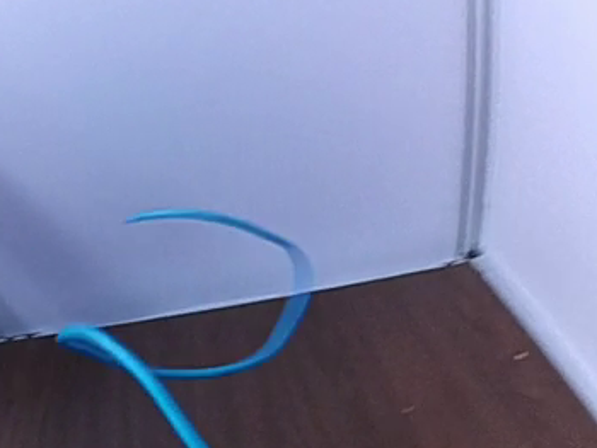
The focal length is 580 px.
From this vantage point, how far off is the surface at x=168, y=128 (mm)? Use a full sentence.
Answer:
The distance from the camera to the surface at x=168, y=128 is 682 mm.
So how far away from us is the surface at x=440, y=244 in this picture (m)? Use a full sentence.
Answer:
The surface at x=440, y=244 appears at a camera distance of 0.852 m.
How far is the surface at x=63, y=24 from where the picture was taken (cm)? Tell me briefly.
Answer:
The surface at x=63, y=24 sits 59.5 cm from the camera.
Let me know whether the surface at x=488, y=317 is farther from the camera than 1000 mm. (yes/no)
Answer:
no
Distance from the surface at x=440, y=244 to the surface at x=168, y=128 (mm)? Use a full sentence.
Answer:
In the real scene, the surface at x=168, y=128 and the surface at x=440, y=244 are separated by 433 mm, point to point.
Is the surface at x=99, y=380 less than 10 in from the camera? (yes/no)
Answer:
no
